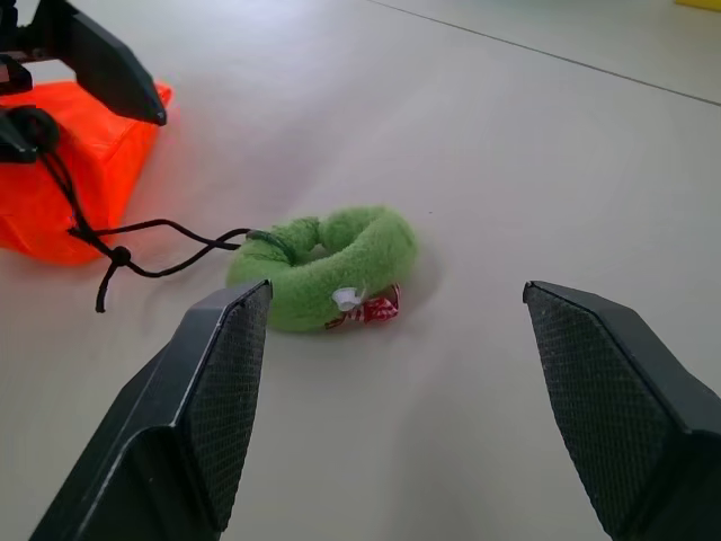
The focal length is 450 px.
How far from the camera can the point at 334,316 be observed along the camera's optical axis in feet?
0.545

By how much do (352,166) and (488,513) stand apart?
18.1 cm

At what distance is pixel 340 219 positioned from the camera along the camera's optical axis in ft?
0.619

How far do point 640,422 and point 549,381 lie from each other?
1.17 inches

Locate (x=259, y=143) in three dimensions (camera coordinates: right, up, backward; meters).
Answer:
(-0.057, 0.076, -0.263)

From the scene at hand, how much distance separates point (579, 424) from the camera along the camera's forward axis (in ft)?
0.256

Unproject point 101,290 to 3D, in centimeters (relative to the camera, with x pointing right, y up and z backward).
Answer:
(-11.0, -0.8, -19.2)

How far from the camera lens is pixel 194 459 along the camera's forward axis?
0.198 feet

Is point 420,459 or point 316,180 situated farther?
point 316,180

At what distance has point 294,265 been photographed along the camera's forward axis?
0.186m

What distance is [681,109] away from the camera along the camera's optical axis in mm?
236

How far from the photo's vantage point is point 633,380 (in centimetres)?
6.4

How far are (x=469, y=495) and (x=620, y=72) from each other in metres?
0.278

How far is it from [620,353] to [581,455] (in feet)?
0.070

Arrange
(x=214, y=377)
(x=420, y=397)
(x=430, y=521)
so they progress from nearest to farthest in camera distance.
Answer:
(x=214, y=377) → (x=430, y=521) → (x=420, y=397)

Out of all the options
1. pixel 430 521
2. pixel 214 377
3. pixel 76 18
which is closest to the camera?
pixel 214 377

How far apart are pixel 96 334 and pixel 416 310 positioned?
12.9 cm

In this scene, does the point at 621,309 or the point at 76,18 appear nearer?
the point at 621,309

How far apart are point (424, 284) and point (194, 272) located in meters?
0.100

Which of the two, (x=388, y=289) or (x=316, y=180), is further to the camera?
(x=316, y=180)

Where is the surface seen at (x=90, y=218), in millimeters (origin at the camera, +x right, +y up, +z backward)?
(-122, 25, -204)

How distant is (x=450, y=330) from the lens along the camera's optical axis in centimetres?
15.8

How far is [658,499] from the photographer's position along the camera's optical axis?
6.1 cm
